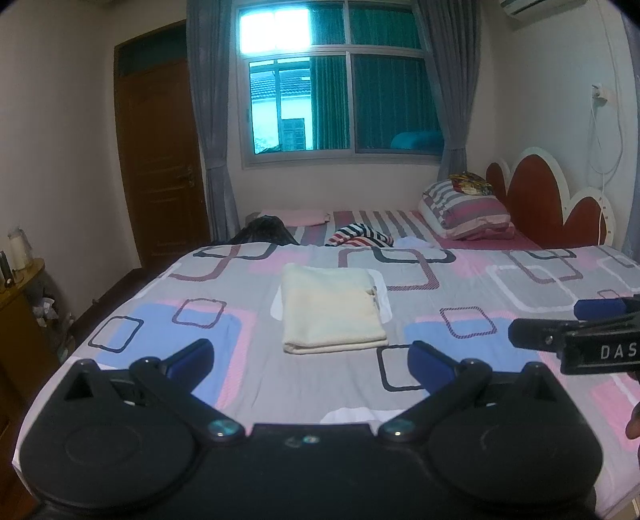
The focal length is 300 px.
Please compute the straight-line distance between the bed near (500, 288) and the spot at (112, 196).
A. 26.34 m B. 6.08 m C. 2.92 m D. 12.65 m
C
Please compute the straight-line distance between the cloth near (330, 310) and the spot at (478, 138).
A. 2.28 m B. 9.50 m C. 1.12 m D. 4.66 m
A
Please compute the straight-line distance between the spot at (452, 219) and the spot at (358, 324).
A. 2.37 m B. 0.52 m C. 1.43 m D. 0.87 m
C
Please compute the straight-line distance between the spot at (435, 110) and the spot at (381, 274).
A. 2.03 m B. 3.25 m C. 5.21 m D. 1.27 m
A
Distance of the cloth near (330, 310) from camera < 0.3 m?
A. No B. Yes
A
